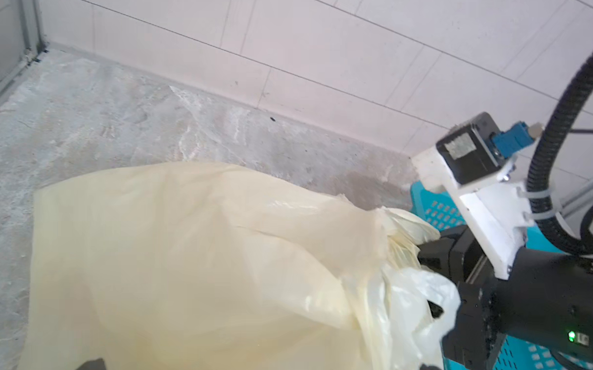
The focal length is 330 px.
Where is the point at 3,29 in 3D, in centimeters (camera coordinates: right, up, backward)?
(-38.8, 19.3, -39.7)

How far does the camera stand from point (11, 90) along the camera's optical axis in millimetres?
414

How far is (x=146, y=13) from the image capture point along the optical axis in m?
0.539

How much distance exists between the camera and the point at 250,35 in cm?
57.4

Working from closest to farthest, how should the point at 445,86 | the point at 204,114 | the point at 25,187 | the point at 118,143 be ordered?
the point at 25,187
the point at 118,143
the point at 204,114
the point at 445,86

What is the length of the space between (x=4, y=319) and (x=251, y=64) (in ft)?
1.644

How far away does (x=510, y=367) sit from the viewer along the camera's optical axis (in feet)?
1.652

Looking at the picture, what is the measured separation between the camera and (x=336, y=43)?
0.590 metres

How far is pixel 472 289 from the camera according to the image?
23.6 centimetres

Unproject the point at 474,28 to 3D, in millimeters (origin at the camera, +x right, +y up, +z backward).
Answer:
(293, 244, -581)

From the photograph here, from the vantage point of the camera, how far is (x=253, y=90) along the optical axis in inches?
25.24

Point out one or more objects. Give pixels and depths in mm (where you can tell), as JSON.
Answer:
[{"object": "plastic bag", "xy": [214, 273]}, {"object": "table", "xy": [112, 120], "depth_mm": 449}]

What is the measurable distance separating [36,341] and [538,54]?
31.78 inches

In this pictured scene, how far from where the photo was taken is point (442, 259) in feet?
0.855

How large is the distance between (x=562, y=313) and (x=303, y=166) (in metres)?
0.399

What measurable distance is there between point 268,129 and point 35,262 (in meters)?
0.395

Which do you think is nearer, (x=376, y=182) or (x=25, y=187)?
(x=25, y=187)

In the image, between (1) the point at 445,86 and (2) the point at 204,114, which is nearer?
(2) the point at 204,114
